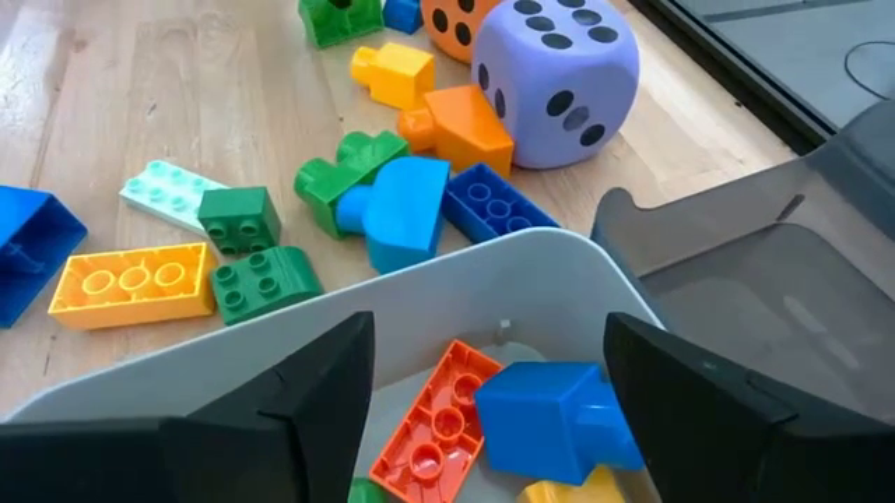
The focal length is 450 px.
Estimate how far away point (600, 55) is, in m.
0.240
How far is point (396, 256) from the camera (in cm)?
22.8
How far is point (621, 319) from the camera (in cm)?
10.0
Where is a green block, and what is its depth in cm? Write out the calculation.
Location: (269, 280)
Edge pixels: (215, 298), (310, 266)
Size in pixels = sqrt((310 - 215)^2 + (298 - 266)^2) = 100 px
True size ≈ 4.6 cm
Depth = focal length * true size / size in pixels = 450 * 4.6 / 100 = 20.7 cm
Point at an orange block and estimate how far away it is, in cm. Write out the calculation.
Location: (452, 130)
Edge pixels: (398, 119), (508, 134)
Size in pixels = sqrt((508 - 398)^2 + (134 - 119)^2) = 111 px
True size ≈ 6.9 cm
Depth = focal length * true size / size in pixels = 450 * 6.9 / 111 = 28.0 cm
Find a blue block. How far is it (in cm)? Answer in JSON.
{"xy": [42, 231], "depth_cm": 23.3}
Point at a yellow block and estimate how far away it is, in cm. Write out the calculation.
Location: (144, 285)
Edge pixels: (129, 251), (136, 323)
Size in pixels = sqrt((136 - 129)^2 + (323 - 251)^2) = 72 px
True size ≈ 3.6 cm
Depth = focal length * true size / size in pixels = 450 * 3.6 / 72 = 22.5 cm
